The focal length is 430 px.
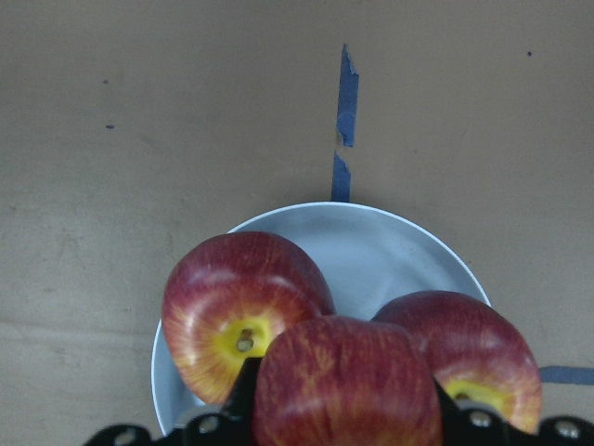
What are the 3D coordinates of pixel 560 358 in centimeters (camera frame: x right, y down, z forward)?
(14.5, 7.5, 23.8)

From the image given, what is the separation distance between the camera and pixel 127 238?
0.236 metres

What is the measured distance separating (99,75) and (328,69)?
0.398 feet

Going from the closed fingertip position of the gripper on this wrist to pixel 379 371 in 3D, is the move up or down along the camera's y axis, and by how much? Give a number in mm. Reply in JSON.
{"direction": "up", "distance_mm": 18}

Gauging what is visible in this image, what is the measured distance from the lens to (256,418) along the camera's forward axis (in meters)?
0.116

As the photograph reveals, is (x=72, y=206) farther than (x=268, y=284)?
Yes

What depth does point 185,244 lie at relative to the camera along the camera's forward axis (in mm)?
236

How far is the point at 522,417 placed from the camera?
169mm

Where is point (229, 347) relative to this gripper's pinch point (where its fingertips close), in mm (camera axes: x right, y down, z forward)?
(-39, -9, 9)

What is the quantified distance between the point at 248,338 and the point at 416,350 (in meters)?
0.069

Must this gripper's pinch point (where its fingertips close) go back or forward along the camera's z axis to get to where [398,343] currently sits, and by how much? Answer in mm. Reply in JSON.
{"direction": "back", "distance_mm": 34}

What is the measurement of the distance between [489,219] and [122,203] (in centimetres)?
19.9

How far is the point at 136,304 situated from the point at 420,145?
17.7cm

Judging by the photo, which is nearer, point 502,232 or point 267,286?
point 267,286

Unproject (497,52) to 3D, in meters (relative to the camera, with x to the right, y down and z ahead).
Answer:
(0.104, -0.089, 0.225)

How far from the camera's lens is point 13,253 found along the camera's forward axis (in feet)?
0.780

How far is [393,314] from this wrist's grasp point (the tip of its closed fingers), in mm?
47

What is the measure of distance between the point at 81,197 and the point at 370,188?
6.18 inches

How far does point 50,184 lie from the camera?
0.234 metres

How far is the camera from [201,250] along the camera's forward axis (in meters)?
0.181

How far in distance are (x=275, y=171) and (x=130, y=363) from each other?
0.134 m

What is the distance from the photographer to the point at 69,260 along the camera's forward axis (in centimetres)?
23.7

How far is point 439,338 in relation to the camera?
0.564 ft

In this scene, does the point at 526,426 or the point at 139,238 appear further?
the point at 139,238

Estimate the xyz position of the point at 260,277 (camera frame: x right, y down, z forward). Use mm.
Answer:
(-15, 21, 168)
